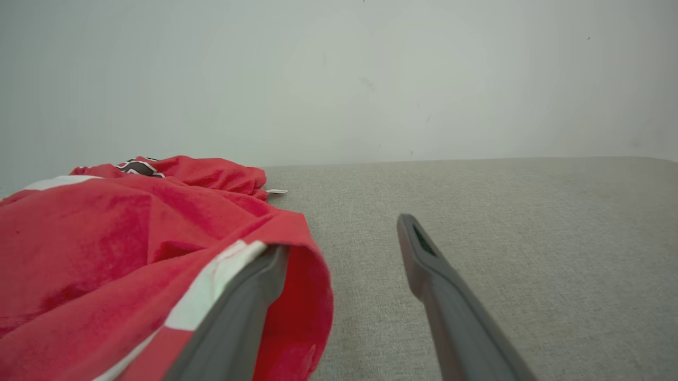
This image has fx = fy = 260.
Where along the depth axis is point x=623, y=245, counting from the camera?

around 0.236 metres

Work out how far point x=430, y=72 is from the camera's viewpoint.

around 0.598 metres

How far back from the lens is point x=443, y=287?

around 0.069 metres

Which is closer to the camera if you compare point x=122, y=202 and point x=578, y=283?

point x=122, y=202

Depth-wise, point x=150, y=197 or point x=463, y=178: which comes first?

point x=150, y=197

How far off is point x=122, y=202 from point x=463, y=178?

around 0.356 metres

